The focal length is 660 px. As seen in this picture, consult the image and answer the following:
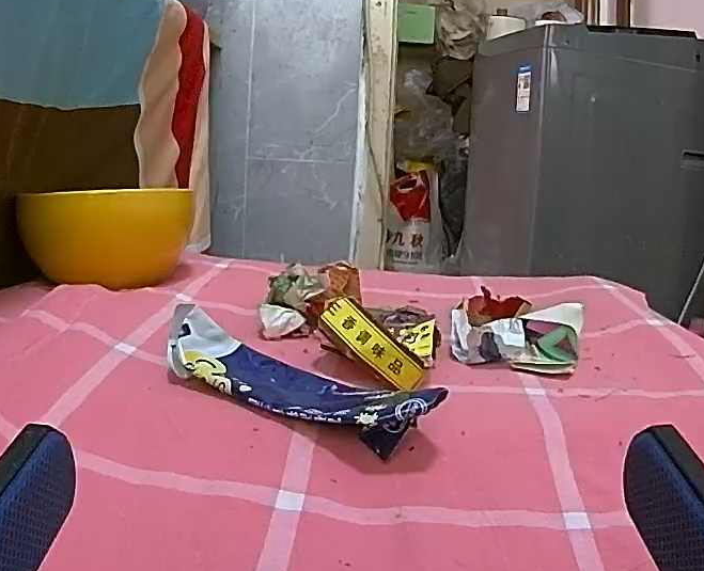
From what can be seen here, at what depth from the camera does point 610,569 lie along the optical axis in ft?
0.64

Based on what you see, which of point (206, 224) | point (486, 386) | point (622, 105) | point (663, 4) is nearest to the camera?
point (486, 386)

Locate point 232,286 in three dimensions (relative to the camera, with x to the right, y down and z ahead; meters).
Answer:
(-0.088, 0.001, 0.477)

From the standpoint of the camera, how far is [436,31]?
6.424 ft

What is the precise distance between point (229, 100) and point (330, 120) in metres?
0.15

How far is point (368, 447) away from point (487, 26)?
2.01 m

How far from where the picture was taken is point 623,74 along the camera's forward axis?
49.57 inches

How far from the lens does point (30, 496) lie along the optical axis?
94 millimetres

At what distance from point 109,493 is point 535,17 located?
2.27 m

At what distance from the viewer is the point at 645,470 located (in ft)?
0.34

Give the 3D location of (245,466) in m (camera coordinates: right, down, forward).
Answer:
(-0.041, 0.070, 0.243)

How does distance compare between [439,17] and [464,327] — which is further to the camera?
[439,17]

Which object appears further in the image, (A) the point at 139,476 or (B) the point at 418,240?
(B) the point at 418,240

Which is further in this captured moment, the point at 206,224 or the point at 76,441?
the point at 206,224

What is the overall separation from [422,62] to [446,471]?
1856mm

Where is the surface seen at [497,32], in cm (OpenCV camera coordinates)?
(47.3, -81.2, 197.3)

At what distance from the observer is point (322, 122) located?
911 millimetres

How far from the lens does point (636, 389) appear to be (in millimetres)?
318

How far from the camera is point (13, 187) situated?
409 mm

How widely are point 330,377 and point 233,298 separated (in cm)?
14.5

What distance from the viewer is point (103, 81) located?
1.614 feet

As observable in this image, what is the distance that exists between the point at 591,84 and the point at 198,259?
1.03m

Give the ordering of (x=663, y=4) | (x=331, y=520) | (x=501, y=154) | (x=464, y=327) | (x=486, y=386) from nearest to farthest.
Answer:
(x=331, y=520) < (x=486, y=386) < (x=464, y=327) < (x=501, y=154) < (x=663, y=4)
